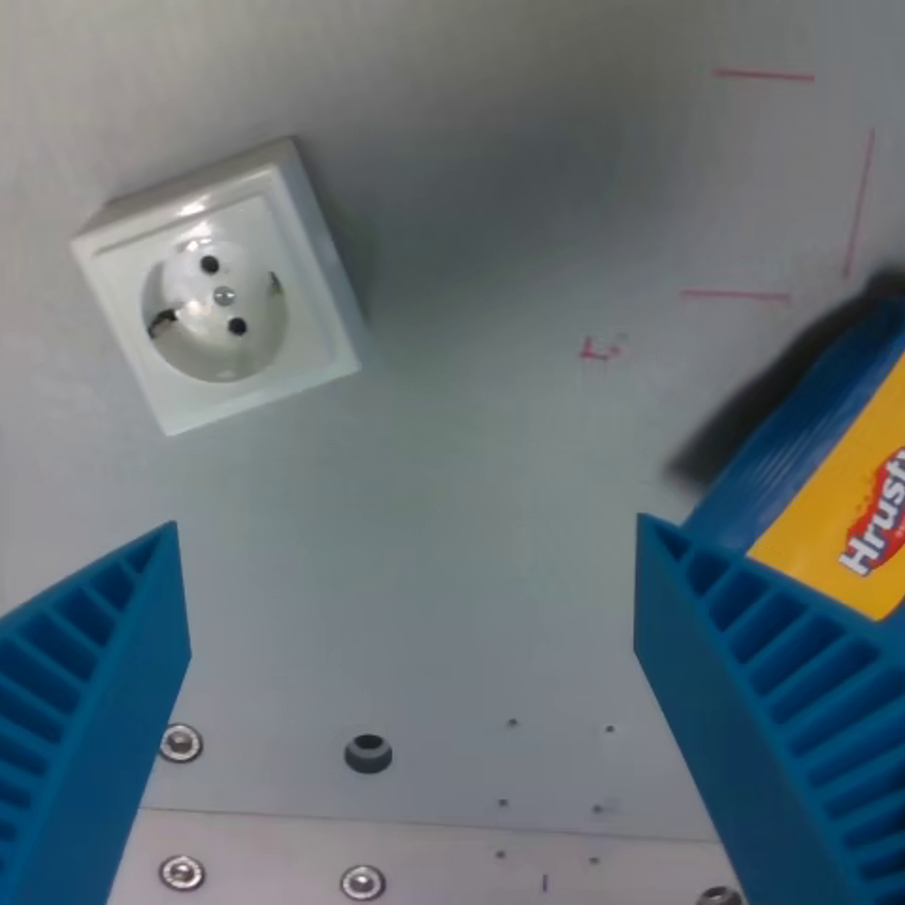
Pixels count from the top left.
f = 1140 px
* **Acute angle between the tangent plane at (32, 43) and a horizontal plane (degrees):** 0
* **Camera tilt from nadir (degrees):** 22
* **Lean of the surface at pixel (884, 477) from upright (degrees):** 84
